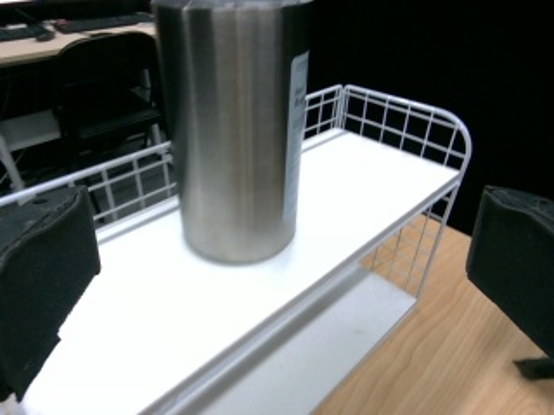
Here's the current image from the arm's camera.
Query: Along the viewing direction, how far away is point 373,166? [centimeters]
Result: It's roughly 38 cm from the lens.
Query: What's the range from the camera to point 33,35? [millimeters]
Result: About 1389 mm from the camera.
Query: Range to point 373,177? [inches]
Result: Point 373,177 sits about 14 in away.
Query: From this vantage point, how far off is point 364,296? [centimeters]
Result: That's 48 cm.
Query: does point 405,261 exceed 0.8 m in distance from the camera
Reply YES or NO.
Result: NO
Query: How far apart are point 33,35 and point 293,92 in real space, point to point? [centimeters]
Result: Around 163 cm, point to point.
